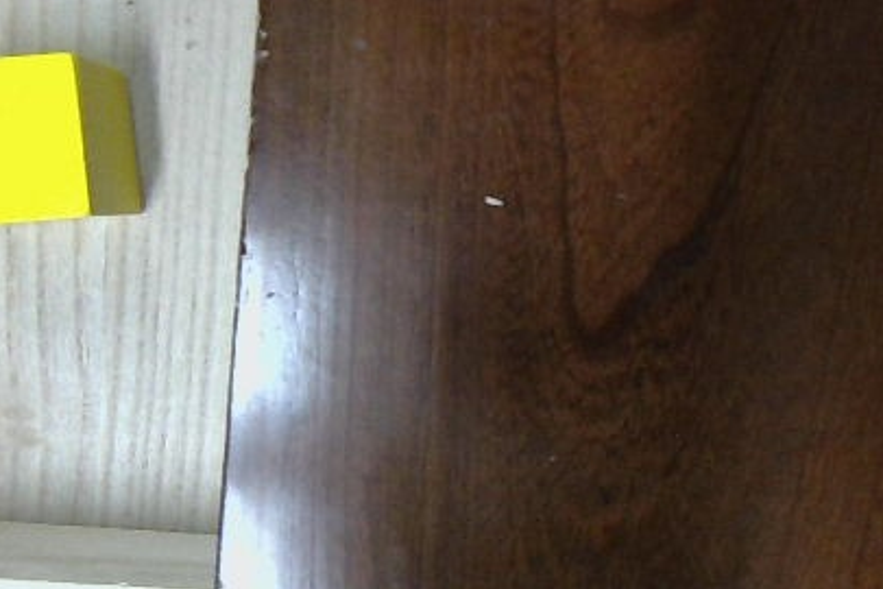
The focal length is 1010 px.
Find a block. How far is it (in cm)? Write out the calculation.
Pixel: (25, 136)
Opposite edges: (19, 55), (35, 222)
Apparent size = √((35 - 19)² + (222 - 55)²) = 168 px
Physical size ≈ 4.9 cm
Depth = focal length × physical size / apparent size = 1010 × 4.9 / 168 = 29.5 cm
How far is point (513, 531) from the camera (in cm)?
28.9
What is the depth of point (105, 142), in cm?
32.2
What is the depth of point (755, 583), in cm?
29.6
